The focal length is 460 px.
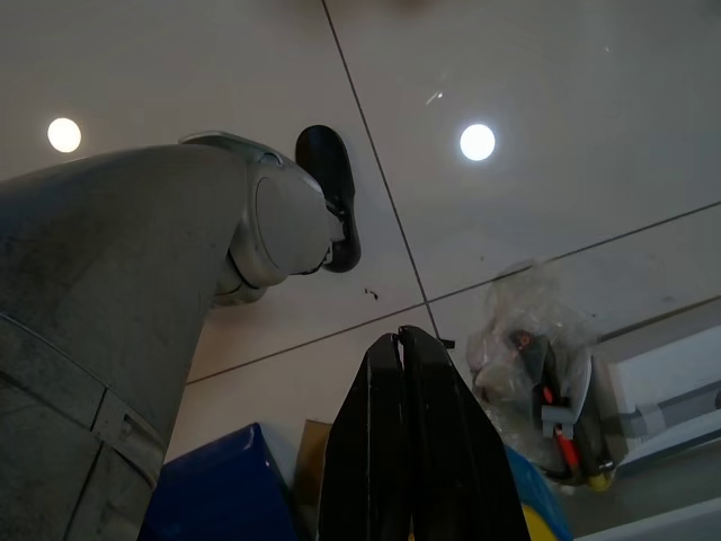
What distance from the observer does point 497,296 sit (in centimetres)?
63.2

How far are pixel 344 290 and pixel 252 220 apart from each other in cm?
40.7

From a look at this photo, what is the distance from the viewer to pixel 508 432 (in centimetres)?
61.9

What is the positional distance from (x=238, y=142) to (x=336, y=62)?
374mm

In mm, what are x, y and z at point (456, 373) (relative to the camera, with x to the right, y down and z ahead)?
(18, 20, 86)

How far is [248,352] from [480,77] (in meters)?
0.50

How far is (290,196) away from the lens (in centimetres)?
30.0

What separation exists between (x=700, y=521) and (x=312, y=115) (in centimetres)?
67.3

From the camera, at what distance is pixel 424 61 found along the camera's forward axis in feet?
1.97

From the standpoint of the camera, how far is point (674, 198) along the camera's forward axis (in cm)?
62.1

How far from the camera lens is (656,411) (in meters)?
0.53

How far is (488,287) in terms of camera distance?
634mm

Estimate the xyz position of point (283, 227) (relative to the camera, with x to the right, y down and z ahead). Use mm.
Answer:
(-48, -24, 285)

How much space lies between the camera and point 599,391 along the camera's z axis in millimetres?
562

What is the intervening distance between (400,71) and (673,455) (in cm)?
61.1

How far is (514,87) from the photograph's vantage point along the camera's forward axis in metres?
0.60

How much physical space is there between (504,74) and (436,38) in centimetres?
10.1

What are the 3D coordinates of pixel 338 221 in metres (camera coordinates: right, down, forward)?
(-0.030, -0.058, 0.608)
